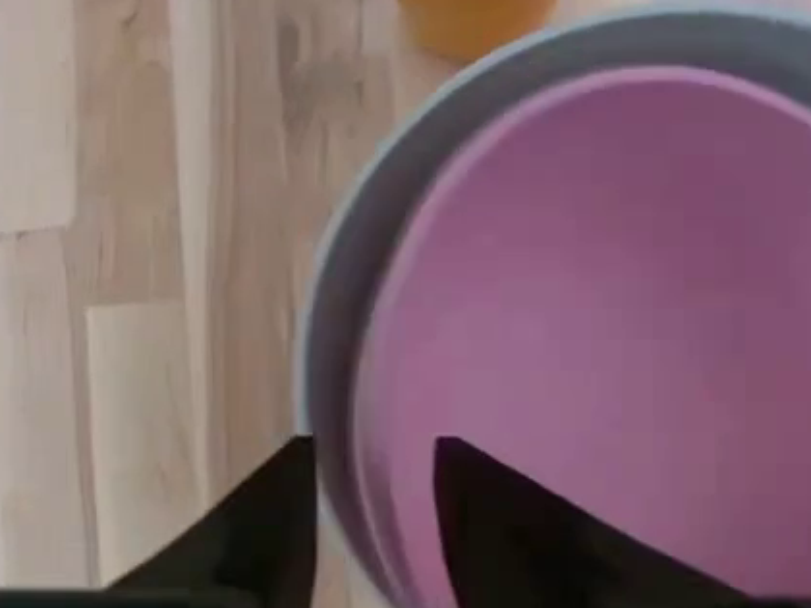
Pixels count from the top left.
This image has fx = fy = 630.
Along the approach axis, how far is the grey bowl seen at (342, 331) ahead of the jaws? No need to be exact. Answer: 4 centimetres
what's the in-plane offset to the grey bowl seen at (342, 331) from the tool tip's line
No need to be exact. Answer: left by 0 centimetres, up by 1 centimetre
